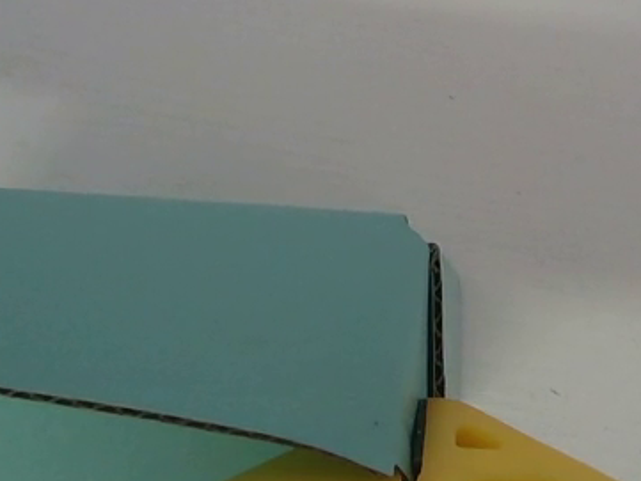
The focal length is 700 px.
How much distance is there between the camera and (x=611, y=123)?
0.191 meters

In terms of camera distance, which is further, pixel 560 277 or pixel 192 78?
pixel 192 78

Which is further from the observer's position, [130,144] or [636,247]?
[130,144]

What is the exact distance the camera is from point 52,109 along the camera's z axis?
0.744ft

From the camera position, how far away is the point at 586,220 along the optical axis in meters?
0.190

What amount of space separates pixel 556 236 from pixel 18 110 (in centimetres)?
17.1

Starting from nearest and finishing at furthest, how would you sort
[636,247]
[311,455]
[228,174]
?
1. [311,455]
2. [636,247]
3. [228,174]

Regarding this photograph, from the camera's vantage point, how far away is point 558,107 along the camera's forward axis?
0.194m

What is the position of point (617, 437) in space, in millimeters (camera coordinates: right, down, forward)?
(80, 53, 183)

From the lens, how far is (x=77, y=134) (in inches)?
8.82

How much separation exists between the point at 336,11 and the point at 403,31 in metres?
0.022

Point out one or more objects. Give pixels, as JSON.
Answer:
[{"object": "teal card", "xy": [135, 315]}]

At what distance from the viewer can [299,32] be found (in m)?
0.213

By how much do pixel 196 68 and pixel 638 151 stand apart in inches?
5.34

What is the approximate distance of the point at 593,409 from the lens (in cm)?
18.5

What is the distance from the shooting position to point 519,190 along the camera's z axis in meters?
0.195

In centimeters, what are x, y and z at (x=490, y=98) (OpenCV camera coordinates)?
(5.0, -4.2, 19.9)
